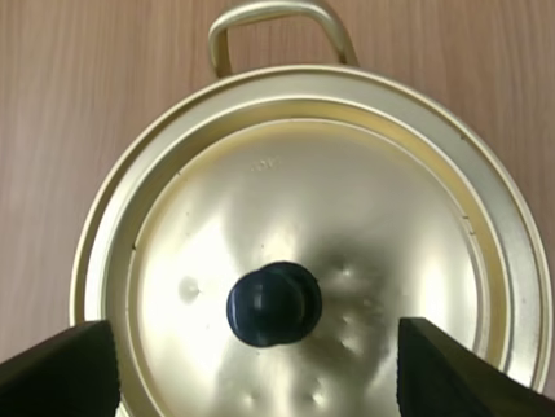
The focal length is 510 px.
**Question:** i need the depth for point (519, 43)
**Answer:** 235 millimetres

**Question:** Let me know the depth of point (406, 112).
**Answer:** 173 millimetres

**Question:** What's the depth of point (298, 88) in this frame?
**Answer:** 185 millimetres

**Question:** Estimate the distance between the camera and point (1, 161).
**Answer:** 310 millimetres

**Question:** Is point (285, 88) nearer than 80 millimetres to the camera or not? True or false?
**Answer:** false

**Question:** Is it point (74, 60) or point (525, 124) that's farther from the camera?
**Answer:** point (74, 60)

